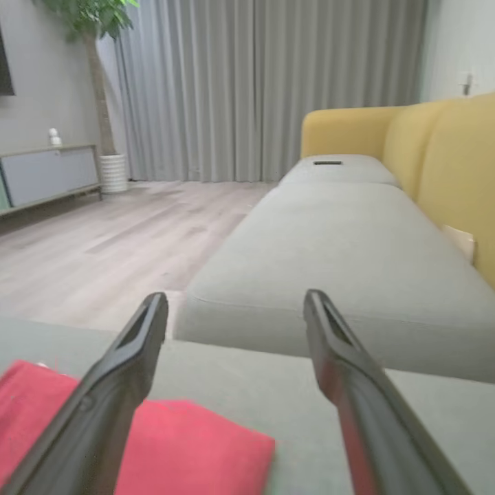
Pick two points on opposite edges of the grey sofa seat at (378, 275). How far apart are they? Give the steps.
Physical size ≈ 51.3 cm
Opposite edges: (216, 253), (492, 291)
Apparent size = √((492 − 216)² + (291 − 253)²) = 279 px
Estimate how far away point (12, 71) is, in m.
2.437
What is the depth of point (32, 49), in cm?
258.1
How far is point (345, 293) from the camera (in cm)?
55.5
